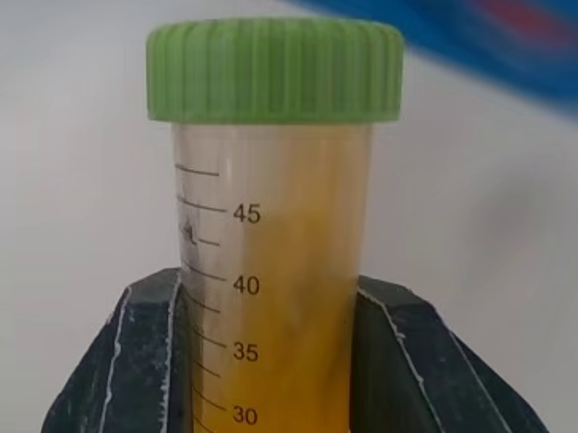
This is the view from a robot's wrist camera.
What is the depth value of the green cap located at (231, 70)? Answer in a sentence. Looking through the camera, the green cap located at (231, 70) is about 7.3 centimeters away.
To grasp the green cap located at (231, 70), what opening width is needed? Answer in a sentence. A gripper closing on the green cap located at (231, 70) needs an opening of about 1.2 centimeters.
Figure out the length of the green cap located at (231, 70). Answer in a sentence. The longest measurement of the green cap located at (231, 70) is around 3.2 centimeters.
